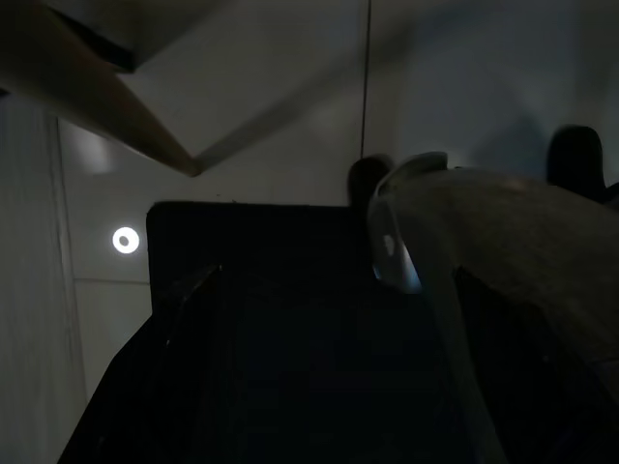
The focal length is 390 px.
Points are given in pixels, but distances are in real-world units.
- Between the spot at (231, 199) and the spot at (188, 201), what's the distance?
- about 7.2 centimeters
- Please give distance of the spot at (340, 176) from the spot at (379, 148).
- about 7.2 centimeters
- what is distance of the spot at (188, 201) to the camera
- about 62.2 centimeters
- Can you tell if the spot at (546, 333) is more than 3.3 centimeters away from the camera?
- yes
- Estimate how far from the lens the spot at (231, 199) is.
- about 61.4 centimeters
